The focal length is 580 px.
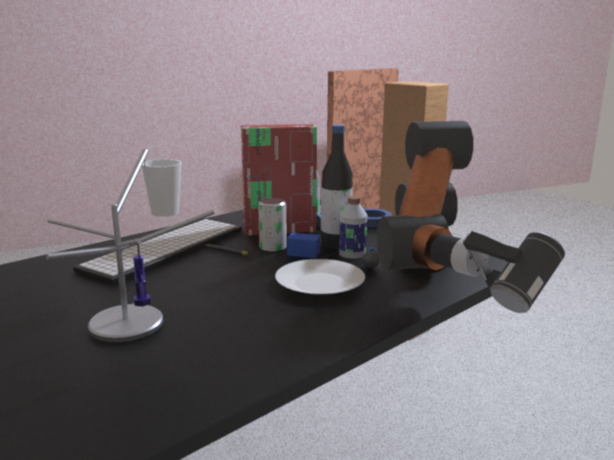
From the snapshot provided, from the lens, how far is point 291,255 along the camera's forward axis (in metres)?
1.407

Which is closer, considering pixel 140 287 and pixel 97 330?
pixel 140 287

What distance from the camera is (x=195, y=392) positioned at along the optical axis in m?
0.859

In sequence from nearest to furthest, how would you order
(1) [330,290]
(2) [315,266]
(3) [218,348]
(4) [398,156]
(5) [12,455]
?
(5) [12,455] < (3) [218,348] < (1) [330,290] < (2) [315,266] < (4) [398,156]

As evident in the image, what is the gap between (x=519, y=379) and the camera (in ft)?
8.488

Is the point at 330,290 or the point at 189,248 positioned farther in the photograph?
the point at 189,248

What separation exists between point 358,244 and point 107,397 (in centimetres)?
70.7

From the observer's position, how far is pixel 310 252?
1392 millimetres

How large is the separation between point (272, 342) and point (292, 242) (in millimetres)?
425

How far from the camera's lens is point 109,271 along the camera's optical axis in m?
1.264

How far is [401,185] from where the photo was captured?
133.9cm

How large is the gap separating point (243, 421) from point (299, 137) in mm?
842

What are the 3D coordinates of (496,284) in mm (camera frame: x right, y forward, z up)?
(295, 911, -86)

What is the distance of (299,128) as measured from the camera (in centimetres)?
148.8

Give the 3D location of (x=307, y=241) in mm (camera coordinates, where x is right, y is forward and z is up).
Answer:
(1, 1385, -26)

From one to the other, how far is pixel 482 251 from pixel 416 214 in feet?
0.647

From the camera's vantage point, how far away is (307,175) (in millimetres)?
1530
